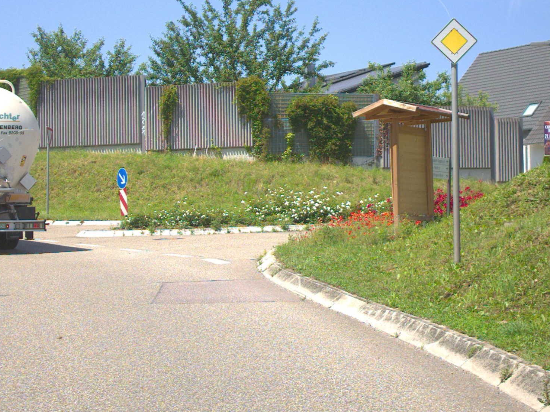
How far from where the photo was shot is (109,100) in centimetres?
5416

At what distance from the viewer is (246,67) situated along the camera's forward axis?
5808 cm

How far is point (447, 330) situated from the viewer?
1151 centimetres

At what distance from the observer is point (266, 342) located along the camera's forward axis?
12.1 meters

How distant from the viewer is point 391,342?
11923mm

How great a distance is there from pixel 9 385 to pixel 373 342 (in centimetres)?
379

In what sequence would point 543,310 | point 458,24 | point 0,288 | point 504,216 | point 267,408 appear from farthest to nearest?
point 504,216 > point 0,288 > point 458,24 > point 543,310 > point 267,408

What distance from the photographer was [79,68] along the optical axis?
60.7m

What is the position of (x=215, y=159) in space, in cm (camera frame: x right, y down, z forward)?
(-241, -185, 5153)

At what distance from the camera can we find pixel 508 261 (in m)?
14.4

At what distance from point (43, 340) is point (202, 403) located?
4.03 metres

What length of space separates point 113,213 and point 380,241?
22.1 meters

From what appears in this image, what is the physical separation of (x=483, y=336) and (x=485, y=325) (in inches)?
11.1

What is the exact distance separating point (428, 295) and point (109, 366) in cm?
493

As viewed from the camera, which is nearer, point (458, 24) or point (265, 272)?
point (458, 24)

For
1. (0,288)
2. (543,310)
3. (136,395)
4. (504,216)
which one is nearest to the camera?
(136,395)

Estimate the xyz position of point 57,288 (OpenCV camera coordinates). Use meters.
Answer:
(-3.11, 1.17, 18.14)

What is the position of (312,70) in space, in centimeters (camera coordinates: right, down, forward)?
(169, -610, 5777)

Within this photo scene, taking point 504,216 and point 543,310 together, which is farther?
point 504,216

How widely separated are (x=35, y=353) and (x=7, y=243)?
52.8ft

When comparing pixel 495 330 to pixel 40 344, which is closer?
pixel 495 330

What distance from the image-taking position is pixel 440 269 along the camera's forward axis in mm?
16690

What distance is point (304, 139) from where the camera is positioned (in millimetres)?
52282
